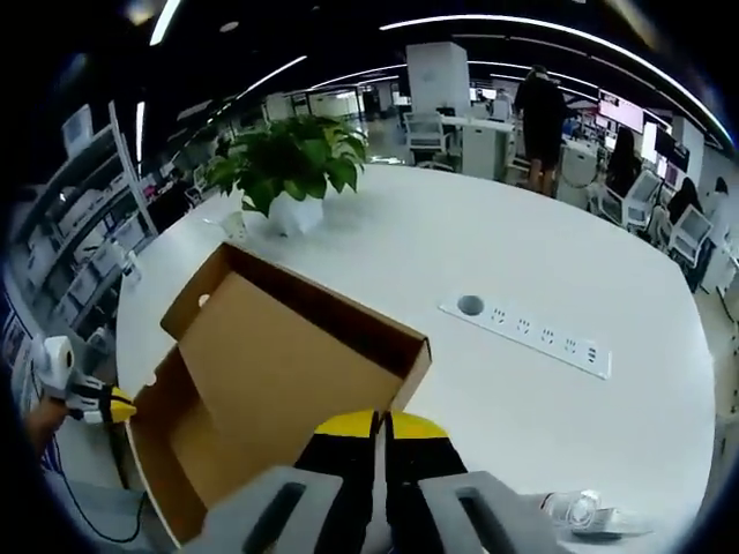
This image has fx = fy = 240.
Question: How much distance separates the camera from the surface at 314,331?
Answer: 20 centimetres.

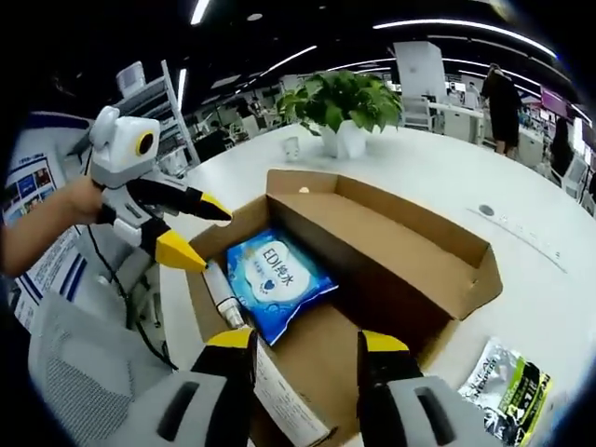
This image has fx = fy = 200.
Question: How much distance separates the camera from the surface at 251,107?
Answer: 490 centimetres.

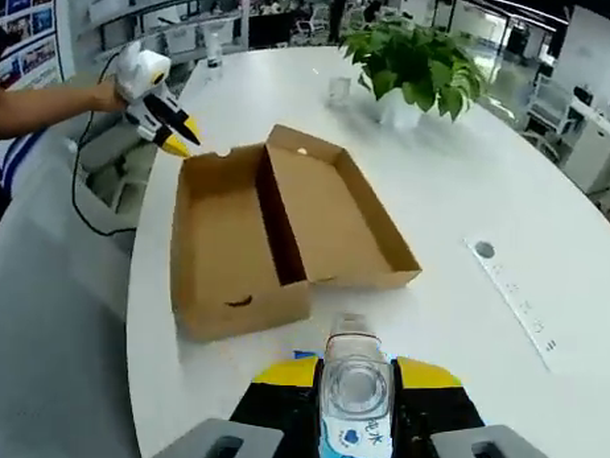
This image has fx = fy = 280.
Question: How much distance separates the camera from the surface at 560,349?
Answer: 27 centimetres.

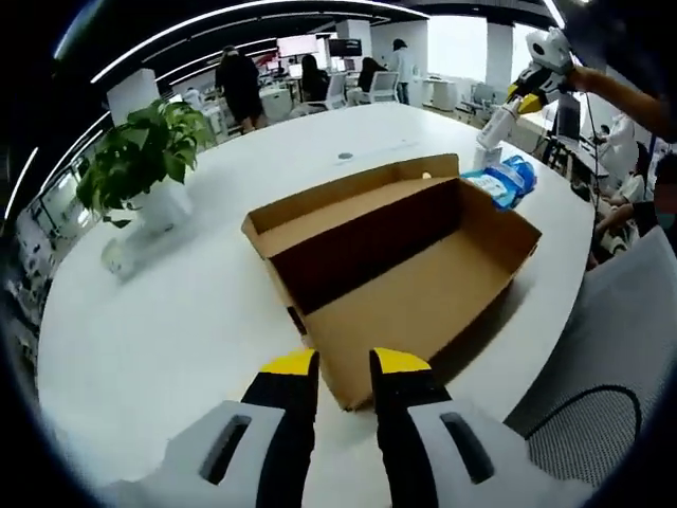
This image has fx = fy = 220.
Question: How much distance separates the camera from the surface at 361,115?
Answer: 85 centimetres.

